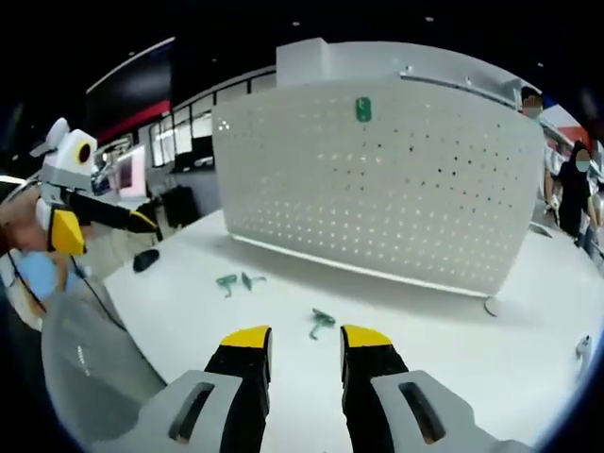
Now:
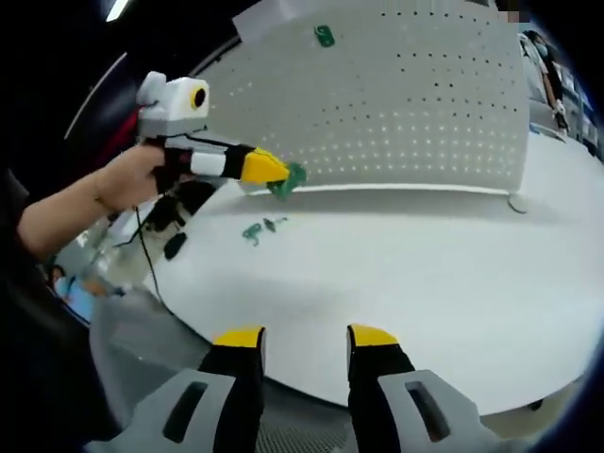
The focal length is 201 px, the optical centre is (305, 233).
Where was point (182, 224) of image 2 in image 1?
[159, 238]
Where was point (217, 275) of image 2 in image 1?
[182, 313]
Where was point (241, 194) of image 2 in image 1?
[224, 233]
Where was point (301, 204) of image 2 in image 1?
[282, 268]
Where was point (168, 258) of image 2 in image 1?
[135, 269]
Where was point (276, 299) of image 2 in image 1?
hidden
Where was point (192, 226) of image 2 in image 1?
[166, 248]
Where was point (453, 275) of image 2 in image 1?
hidden
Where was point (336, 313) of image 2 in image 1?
[296, 391]
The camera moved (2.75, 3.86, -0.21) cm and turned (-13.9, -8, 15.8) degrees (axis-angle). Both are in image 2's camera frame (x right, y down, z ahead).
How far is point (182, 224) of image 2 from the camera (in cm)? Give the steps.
Match in image 1: (159, 238)
Lens distortion: too large to triangulate
Depth ≈ 90.8 cm
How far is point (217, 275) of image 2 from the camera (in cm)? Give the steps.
Match in image 1: (182, 313)
Lens distortion: too large to triangulate
Depth ≈ 36.5 cm
